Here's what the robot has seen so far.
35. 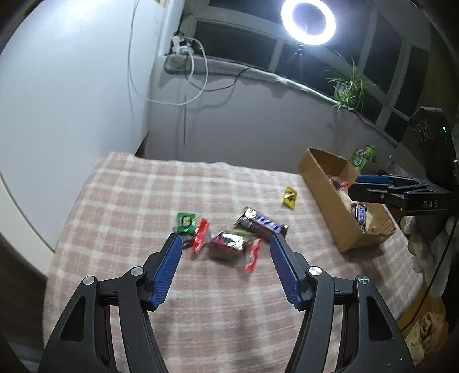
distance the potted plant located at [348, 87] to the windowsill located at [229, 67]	549 mm
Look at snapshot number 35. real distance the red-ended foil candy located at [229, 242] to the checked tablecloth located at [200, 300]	75 mm
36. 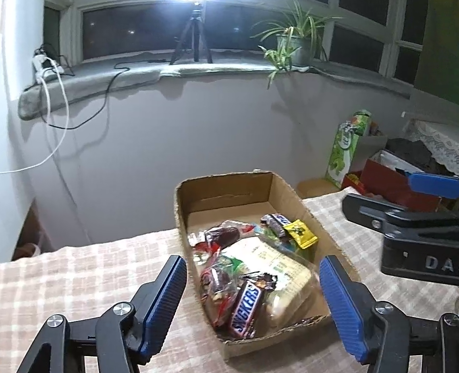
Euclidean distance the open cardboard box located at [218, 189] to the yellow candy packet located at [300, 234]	154 mm
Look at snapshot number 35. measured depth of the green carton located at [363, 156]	772 mm
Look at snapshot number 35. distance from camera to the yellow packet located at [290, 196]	313 mm
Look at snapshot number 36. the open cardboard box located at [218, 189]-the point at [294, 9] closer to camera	the open cardboard box located at [218, 189]
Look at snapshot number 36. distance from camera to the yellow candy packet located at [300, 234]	306 mm
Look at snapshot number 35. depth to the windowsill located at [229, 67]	522 mm
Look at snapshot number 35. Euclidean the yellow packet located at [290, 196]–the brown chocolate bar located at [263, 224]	108 mm
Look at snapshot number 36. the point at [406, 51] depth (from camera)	1472 mm
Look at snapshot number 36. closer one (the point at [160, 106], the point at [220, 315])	the point at [220, 315]
